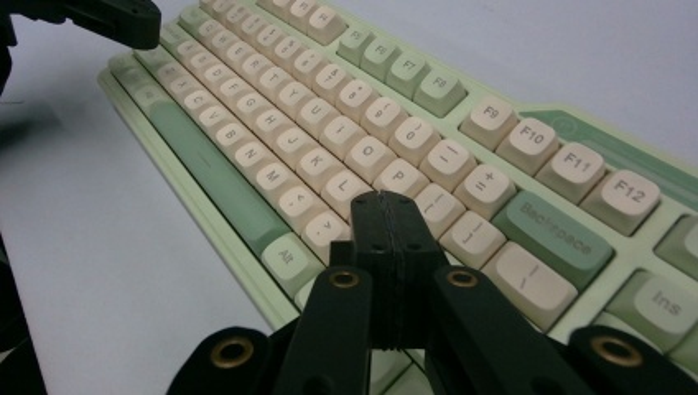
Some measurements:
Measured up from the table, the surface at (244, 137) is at twenty-nine millimetres.
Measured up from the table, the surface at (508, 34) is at zero millimetres.
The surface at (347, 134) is thirty-one millimetres above the table.
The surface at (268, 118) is thirty millimetres above the table.
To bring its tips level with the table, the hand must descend fifty-six millimetres.
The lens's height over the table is one hundred fifty-six millimetres.
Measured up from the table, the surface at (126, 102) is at twenty-two millimetres.
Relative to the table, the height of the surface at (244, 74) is twenty-seven millimetres.
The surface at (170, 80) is twenty-nine millimetres above the table.
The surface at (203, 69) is twenty-nine millimetres above the table.
